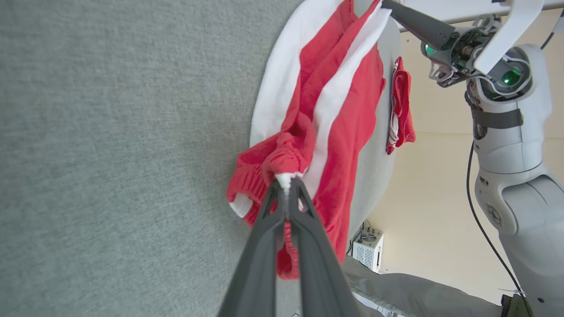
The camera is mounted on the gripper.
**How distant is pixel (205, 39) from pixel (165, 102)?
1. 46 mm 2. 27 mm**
1.

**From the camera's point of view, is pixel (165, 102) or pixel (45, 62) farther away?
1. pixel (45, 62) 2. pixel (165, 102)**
2.

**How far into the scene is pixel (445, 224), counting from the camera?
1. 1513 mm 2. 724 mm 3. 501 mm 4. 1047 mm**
4.

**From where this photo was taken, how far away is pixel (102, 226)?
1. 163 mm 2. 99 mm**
2.

